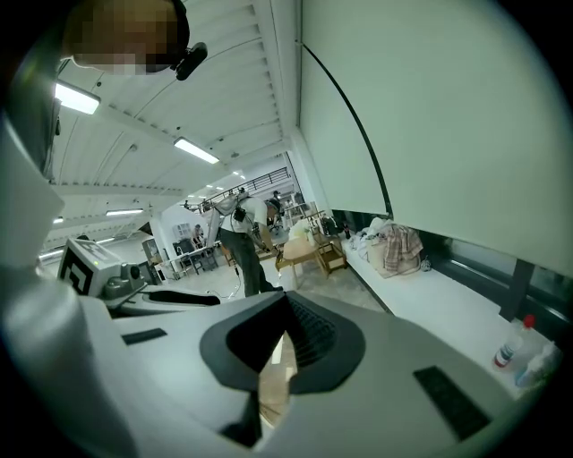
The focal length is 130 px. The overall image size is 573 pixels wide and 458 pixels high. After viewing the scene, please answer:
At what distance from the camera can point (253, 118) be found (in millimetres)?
2177

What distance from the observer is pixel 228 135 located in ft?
7.92

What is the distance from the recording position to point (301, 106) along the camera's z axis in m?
1.80

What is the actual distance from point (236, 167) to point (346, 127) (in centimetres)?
343.3

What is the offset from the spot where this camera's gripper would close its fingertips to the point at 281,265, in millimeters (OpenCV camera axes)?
(-54, 460, 1612)

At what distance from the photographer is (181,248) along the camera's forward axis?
4.34 m

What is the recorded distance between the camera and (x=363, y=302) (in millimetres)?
1065

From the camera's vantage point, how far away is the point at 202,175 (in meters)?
3.64

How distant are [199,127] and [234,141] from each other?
0.98 metres

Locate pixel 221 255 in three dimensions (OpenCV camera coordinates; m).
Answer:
(-2.246, 1.027, 4.384)

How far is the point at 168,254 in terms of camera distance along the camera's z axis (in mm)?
4104

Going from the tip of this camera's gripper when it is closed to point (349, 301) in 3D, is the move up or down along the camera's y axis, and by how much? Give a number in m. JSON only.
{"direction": "down", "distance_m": 0.696}

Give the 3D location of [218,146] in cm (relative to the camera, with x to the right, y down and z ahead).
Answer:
(-154.5, -180.8, 261.6)

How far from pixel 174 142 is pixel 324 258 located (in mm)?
3041

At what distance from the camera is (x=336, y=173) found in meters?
1.62

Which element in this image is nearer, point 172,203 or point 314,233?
point 314,233

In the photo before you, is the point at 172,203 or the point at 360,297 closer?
the point at 360,297

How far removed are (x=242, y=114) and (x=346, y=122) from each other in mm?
1992

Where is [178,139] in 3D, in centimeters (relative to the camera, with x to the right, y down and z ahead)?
(-162.0, -129.6, 150.8)

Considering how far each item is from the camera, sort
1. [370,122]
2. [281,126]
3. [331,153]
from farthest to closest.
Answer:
[281,126] > [331,153] > [370,122]

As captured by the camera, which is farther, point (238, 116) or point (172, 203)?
point (172, 203)

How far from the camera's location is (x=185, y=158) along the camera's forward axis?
246.1 centimetres

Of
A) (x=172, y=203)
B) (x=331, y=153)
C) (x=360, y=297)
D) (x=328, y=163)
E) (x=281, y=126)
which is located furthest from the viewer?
(x=172, y=203)

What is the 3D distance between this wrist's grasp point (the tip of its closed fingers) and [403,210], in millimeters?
964

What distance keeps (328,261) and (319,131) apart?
5.951 feet

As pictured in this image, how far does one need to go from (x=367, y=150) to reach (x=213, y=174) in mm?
4148

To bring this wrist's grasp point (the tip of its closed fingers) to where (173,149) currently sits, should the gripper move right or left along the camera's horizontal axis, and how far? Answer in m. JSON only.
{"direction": "left", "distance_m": 2.197}
